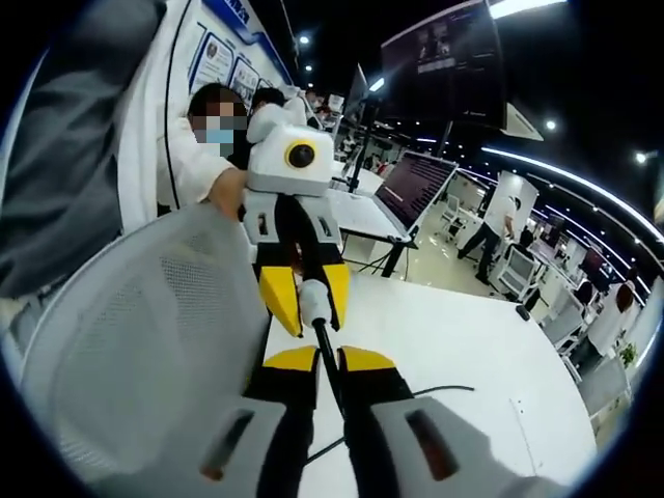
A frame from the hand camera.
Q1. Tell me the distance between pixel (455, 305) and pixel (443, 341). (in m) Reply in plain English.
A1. As the crow flies, pixel (455, 305) to pixel (443, 341) is 0.220 m.

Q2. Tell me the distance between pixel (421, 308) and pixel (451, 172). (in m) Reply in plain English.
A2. As the crow flies, pixel (421, 308) to pixel (451, 172) is 0.375 m.

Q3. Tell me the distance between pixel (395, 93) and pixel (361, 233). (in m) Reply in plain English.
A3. As the crow flies, pixel (395, 93) to pixel (361, 233) is 0.564 m.

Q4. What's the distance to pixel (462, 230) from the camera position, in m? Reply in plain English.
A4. The estimated depth of pixel (462, 230) from the camera is 3.928 m.

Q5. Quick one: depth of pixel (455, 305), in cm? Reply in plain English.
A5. Looking through the camera, pixel (455, 305) is about 62.8 cm away.

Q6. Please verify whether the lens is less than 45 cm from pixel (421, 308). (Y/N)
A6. N.

